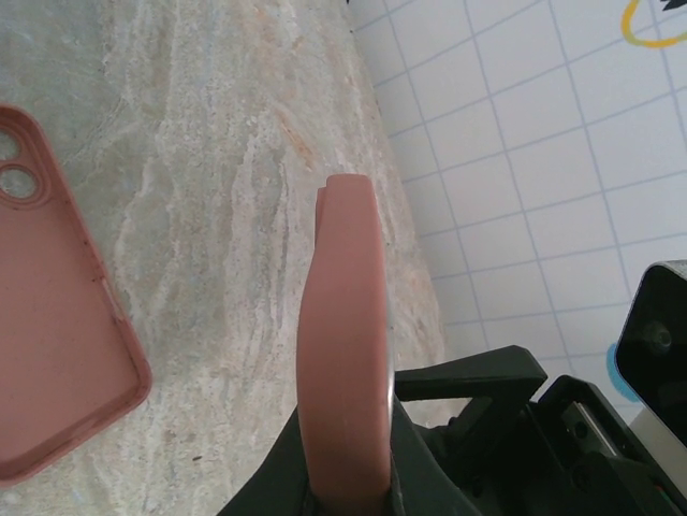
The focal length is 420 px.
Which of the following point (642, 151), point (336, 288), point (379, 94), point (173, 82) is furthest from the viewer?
point (379, 94)

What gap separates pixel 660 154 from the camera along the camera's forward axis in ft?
1.433

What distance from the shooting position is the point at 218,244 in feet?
0.901

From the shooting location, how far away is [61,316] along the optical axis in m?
0.191

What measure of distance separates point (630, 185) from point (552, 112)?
0.117m

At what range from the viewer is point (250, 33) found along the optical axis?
34.2 centimetres

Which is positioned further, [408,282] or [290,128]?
[408,282]

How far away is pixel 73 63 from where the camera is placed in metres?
0.221

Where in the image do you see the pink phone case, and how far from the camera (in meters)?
[344,356], 0.055 meters

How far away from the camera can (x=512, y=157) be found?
51.0 cm

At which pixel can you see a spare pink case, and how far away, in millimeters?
[58, 321], 190 millimeters

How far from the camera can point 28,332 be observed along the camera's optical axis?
180 mm

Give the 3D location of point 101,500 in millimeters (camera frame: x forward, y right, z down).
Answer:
(192, -111, 111)

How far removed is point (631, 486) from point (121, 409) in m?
0.207

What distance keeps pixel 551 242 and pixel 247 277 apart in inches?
15.49

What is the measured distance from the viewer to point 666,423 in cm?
12.0

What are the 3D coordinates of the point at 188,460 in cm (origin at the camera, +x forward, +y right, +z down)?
(22.9, -8.4, 11.0)

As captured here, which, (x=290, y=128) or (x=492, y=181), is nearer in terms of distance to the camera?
(x=290, y=128)

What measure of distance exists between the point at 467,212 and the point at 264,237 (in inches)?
13.20
